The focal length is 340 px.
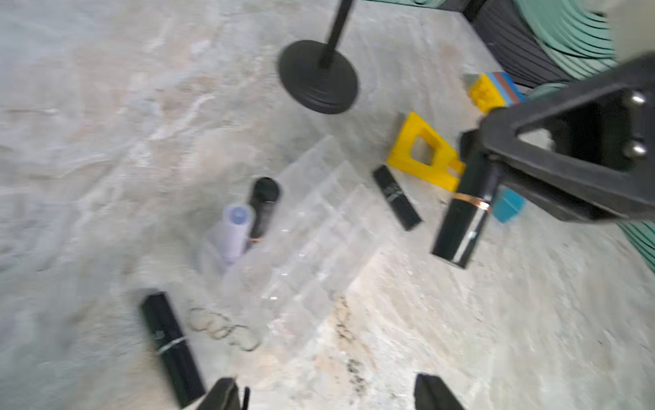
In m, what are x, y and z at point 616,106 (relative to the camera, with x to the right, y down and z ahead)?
(0.135, -0.043, 0.157)

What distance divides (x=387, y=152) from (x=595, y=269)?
13.38 inches

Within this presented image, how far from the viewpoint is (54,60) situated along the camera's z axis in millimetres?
325

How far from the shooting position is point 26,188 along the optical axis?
0.870ft

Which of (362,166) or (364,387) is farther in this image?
(362,166)

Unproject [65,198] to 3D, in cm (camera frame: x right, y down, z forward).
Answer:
(-21.0, -0.5, 27.1)

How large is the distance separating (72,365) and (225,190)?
16.6 cm

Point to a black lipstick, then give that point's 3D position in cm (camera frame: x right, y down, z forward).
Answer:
(265, 207), at (-4.1, 0.2, 22.5)

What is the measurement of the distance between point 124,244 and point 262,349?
0.14m

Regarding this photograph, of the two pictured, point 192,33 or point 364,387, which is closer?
point 364,387

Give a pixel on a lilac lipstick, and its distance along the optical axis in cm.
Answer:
(233, 233), 20.8 cm

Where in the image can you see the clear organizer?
(311, 238)

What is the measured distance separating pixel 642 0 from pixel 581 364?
1.186 ft

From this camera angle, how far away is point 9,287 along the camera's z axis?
23.3 cm

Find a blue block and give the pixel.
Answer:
[507,207]

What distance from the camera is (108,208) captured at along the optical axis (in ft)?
0.92

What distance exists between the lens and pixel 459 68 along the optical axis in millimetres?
606

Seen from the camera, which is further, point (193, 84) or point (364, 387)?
point (193, 84)

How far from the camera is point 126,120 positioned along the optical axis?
32.3cm

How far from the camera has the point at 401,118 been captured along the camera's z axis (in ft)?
1.56

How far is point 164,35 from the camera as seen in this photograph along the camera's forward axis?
389 mm
